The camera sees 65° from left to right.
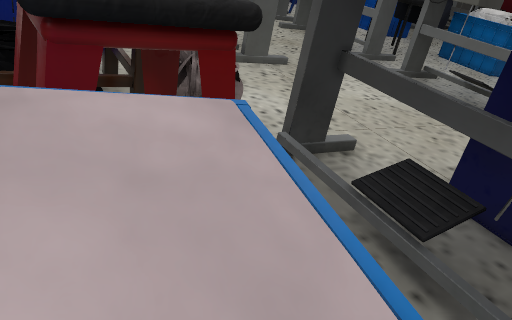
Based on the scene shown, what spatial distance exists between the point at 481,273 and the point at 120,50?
135.1cm

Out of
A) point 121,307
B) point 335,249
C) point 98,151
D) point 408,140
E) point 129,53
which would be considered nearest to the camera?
point 121,307

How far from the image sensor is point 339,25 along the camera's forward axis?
118.2cm

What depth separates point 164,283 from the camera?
6.14 inches

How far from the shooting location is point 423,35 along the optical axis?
105.44 inches

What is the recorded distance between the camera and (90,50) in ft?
1.774

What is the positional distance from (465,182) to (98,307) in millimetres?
1262

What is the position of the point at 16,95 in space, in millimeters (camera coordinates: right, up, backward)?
(-163, 44, -274)

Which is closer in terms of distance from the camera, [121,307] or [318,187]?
[121,307]

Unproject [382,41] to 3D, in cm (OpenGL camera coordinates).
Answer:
(96.8, 90.7, -309.0)

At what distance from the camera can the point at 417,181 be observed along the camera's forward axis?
3.321 ft

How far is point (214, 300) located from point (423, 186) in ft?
3.099

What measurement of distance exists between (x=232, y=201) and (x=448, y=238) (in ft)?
3.377

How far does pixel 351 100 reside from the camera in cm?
205.3

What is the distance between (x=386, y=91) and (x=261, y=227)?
987 mm

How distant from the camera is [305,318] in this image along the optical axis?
15.3 cm

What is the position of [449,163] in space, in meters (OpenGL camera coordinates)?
(0.742, -0.013, -1.549)

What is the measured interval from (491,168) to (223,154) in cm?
110.9

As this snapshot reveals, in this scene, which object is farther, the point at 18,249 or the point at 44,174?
the point at 44,174

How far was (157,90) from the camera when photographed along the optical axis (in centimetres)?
91.8

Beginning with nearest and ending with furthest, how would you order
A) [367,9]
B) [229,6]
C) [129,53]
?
[229,6] < [129,53] < [367,9]

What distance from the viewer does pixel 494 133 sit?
2.798 ft

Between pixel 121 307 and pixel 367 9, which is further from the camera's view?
pixel 367 9
